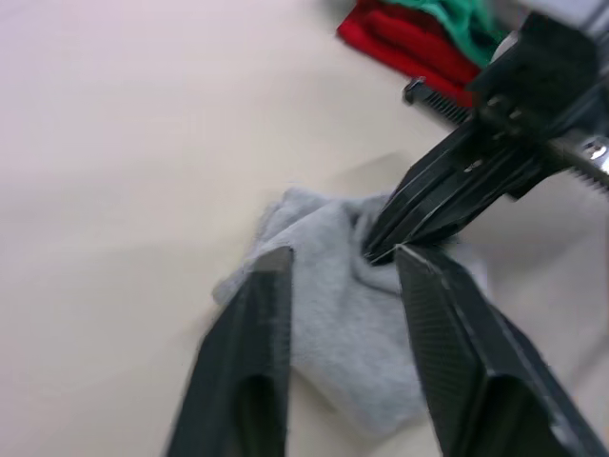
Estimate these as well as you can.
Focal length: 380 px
The spot at pixel 448,75 lies at roughly 269 millimetres from the camera.
As the crow flies, the spot at pixel 350,248 to the spot at pixel 265,214 is 46 millimetres.
The depth of the spot at pixel 350,248 is 150 millimetres.
